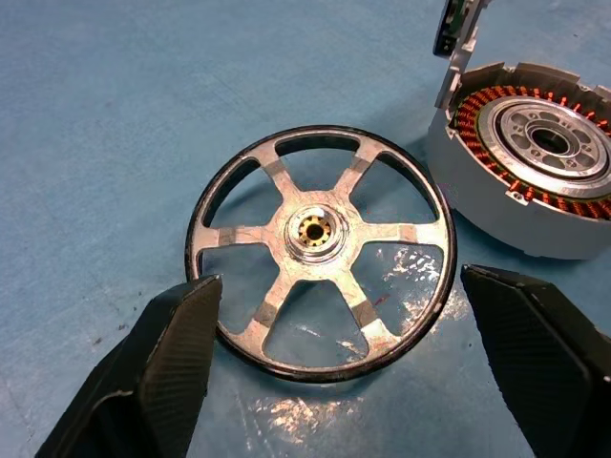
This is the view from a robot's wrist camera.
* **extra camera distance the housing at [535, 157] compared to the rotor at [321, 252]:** 3.0 centimeters
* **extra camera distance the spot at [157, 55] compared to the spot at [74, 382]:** 8.2 centimeters
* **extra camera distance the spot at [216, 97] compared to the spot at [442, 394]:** 5.7 centimeters
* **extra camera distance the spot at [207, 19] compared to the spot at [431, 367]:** 8.7 centimeters
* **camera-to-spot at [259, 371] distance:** 12.0 centimeters
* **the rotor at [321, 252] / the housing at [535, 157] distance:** 9.7 centimeters
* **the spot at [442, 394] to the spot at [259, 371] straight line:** 6.1 centimeters
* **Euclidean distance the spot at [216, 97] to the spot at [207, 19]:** 7.2 centimeters
